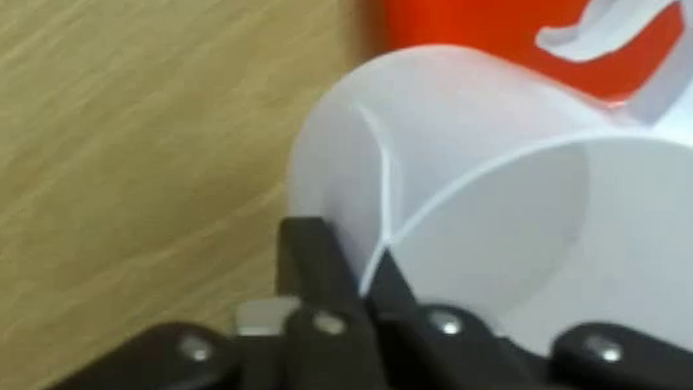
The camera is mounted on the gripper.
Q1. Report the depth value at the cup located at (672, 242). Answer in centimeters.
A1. 19.6 centimeters

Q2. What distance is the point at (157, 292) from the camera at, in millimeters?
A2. 284 millimeters

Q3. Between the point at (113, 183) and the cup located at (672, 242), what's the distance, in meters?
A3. 0.144 meters

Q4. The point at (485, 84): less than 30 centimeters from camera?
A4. yes

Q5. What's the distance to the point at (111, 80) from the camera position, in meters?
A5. 0.254 meters

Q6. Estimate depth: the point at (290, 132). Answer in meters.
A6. 0.279 meters

